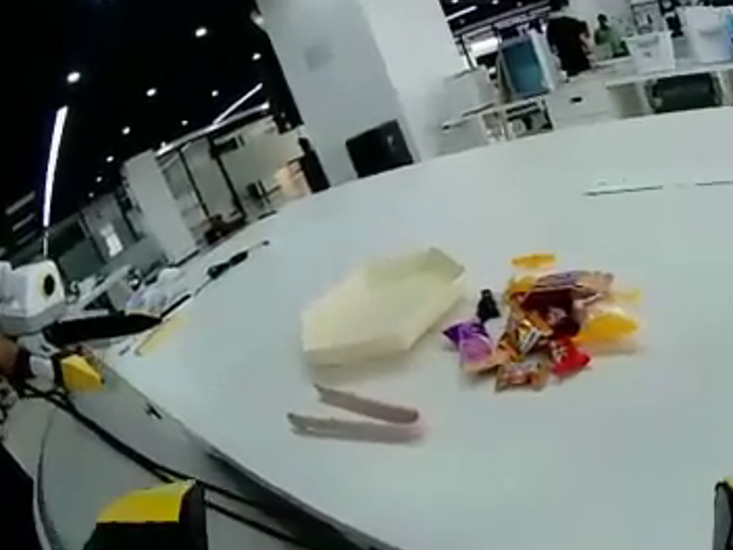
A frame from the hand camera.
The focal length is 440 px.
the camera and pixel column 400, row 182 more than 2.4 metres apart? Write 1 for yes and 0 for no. 0
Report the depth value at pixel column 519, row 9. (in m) 5.052 metres
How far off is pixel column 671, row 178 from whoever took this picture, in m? 0.520 metres
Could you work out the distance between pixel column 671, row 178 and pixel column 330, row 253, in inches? 25.4 inches
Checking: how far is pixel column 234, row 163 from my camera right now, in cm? 595.7 centimetres
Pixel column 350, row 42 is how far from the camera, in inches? 115.8 inches
